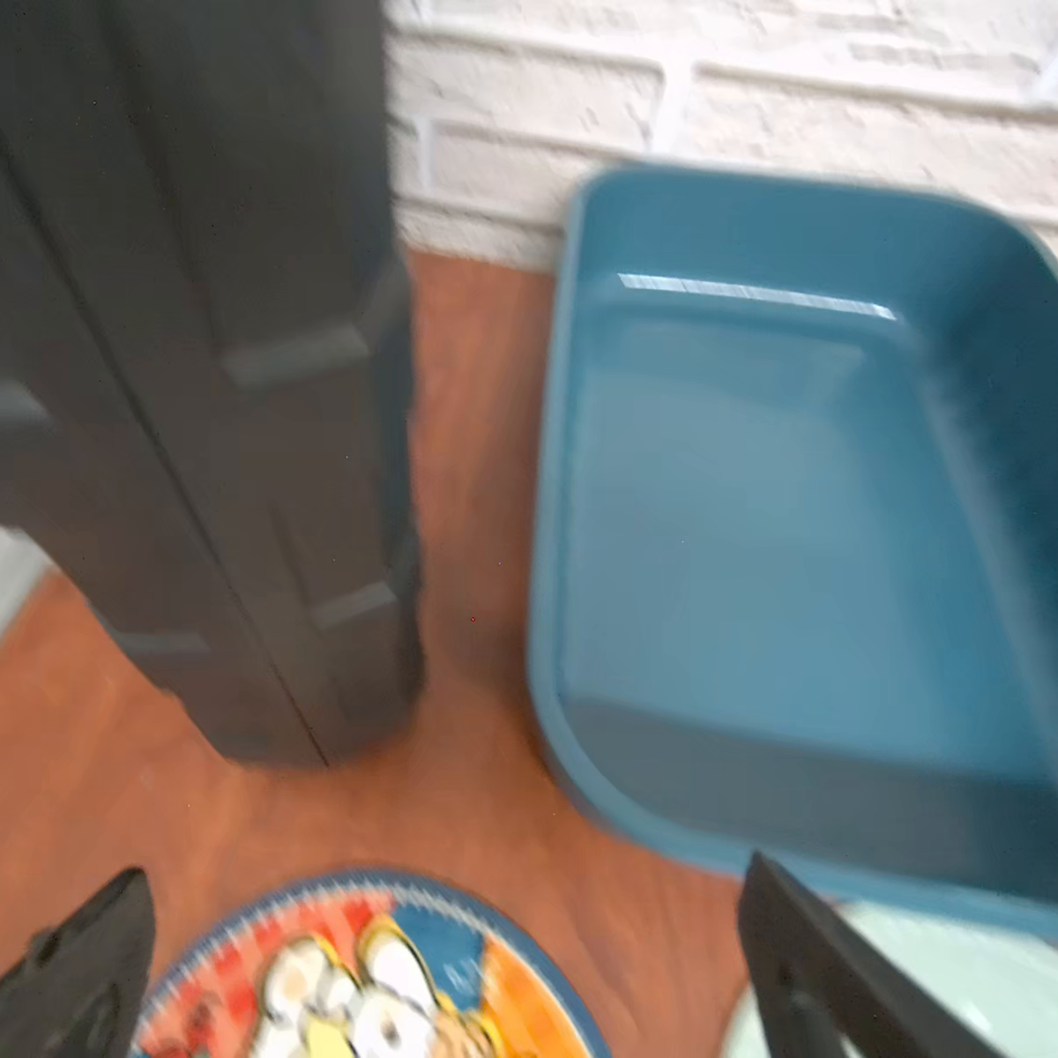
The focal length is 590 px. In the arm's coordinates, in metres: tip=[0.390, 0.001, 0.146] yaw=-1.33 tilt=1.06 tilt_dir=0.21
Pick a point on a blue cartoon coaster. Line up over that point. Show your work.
Blue cartoon coaster: pixel (379, 990)
Where the gripper would land: (435, 925)
Gap right in the image: about -0.019 m
Gap up in the image: about -0.017 m
Image right, in the arm's axes = (cos(yaw), sin(yaw)) = (cos(-1.33), sin(-1.33)) = (0.238, -0.971)
Image up, in the arm's axes = (-sin(yaw), cos(yaw)) = (0.971, 0.238)
Move = gap right * image right + gap up * image up = -0.019 * (0.238, -0.971) + (-0.017) * (0.971, 0.238) = (-0.021, 0.014) m
New position = tip + move = (0.390, 0.001) + (-0.021, 0.014) = (0.369, 0.015) m
Length of the move = sqrt((-0.021)^2 + 0.014^2) = 0.025 m
Lined up before the move (within 0.02 m)? 0.025 >= 0.02, so no
